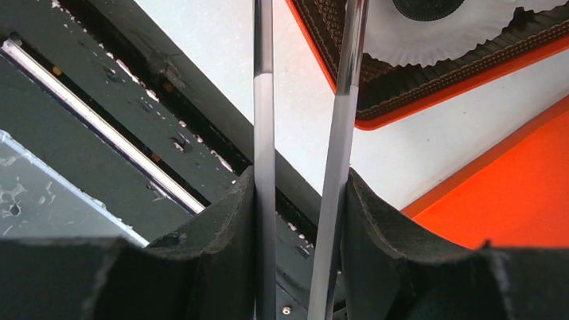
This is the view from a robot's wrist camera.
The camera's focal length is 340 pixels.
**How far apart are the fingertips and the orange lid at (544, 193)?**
251 mm from the fingertips.

